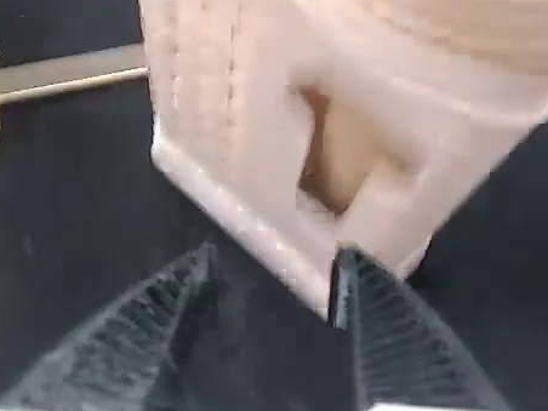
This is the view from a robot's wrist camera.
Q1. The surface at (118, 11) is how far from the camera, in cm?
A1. about 30.3 centimetres

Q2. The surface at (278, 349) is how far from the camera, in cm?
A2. about 23.5 centimetres

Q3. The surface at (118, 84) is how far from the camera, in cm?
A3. about 28.8 centimetres

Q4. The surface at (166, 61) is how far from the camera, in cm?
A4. about 21.7 centimetres

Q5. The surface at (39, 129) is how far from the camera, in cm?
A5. about 27.2 centimetres

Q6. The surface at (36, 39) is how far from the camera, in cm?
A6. about 29.0 centimetres

